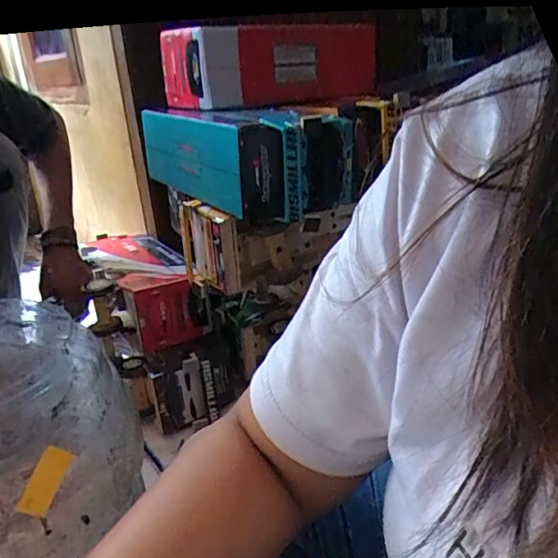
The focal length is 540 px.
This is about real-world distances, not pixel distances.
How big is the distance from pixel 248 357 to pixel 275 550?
0.580 meters

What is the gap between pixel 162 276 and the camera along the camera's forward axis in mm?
886

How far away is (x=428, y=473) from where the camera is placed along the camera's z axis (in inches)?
9.52

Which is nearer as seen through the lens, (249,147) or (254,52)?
(249,147)

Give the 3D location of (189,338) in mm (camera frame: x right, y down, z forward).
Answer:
(-147, 97, 882)

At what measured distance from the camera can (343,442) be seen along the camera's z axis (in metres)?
0.286

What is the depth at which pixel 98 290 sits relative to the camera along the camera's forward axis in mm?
889

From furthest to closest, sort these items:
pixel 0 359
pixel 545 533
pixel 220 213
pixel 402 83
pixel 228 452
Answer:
pixel 402 83, pixel 220 213, pixel 0 359, pixel 228 452, pixel 545 533

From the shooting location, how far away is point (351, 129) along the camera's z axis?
653 mm

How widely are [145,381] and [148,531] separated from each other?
575 mm

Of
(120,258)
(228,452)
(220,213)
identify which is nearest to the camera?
(228,452)

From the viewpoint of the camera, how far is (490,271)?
212mm

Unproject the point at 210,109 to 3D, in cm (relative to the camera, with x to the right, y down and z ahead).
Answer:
(-10.5, -25.9, 82.3)

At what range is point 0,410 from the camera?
0.336 metres

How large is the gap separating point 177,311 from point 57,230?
26.5 cm

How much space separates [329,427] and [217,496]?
0.074 meters

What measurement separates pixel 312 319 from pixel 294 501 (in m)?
0.116

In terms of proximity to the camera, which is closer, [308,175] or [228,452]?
[228,452]

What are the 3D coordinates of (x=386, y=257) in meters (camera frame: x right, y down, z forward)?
(0.050, -0.010, 0.250)

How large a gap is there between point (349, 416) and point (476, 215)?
0.412ft

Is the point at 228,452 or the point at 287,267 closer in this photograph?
the point at 228,452

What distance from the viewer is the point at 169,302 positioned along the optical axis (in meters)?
0.849

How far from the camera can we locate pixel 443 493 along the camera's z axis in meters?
0.237
